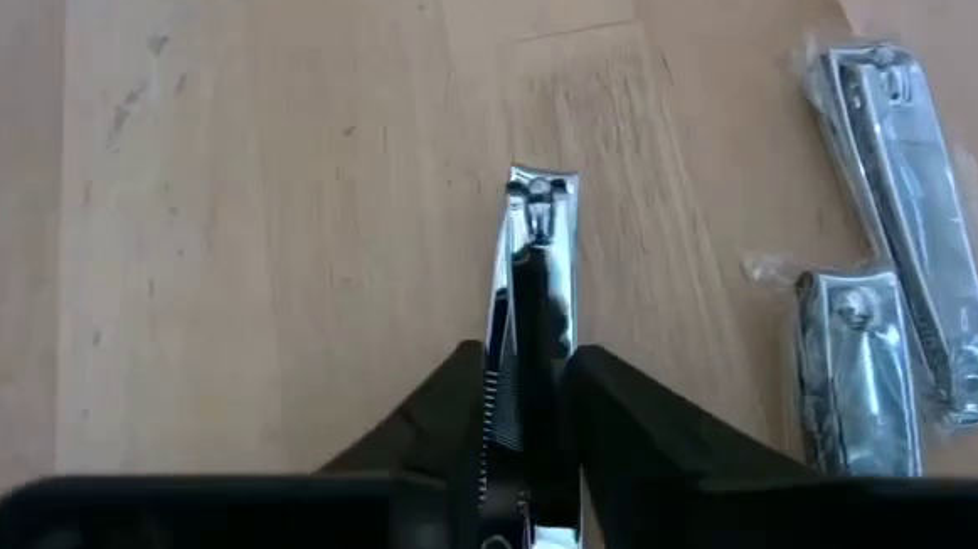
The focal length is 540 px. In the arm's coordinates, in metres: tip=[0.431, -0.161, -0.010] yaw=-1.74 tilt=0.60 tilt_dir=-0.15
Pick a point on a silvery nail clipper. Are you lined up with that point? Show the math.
Silvery nail clipper: pixel (532, 285)
Where the gripper would land, going straight down: (524, 362)
Error right in the picture ≈ 0.000 m
Error up in the picture ≈ 0.012 m
Picture right, in the arm's axes = (cos(yaw), sin(yaw)) = (cos(-1.74), sin(-1.74)) = (-0.168, -0.986)
Picture up, in the arm's axes = (-sin(yaw), cos(yaw)) = (0.986, -0.168)
Move = error right × picture right + error up × picture up = 0.000 × (-0.168, -0.986) + 0.012 × (0.986, -0.168) = (0.012, -0.002) m
Target = tip + move = (0.431, -0.161) + (0.012, -0.002) = (0.443, -0.163) m
Length of the move = √(0.012² + (-0.002)²) = 0.012 m
Lined up (within 0.02 m)? 0.012 < 0.02, so yes
